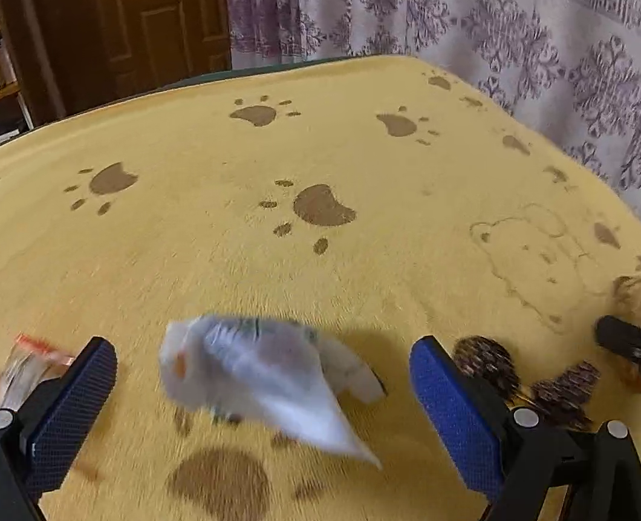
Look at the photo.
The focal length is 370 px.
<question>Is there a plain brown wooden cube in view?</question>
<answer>No.</answer>
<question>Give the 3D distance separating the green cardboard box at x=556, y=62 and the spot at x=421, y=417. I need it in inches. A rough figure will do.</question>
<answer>I don't see a green cardboard box.</answer>
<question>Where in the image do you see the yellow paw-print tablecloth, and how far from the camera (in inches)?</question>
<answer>x=202, y=216, 9 inches</answer>
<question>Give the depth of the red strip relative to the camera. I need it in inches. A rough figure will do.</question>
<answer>5 inches.</answer>
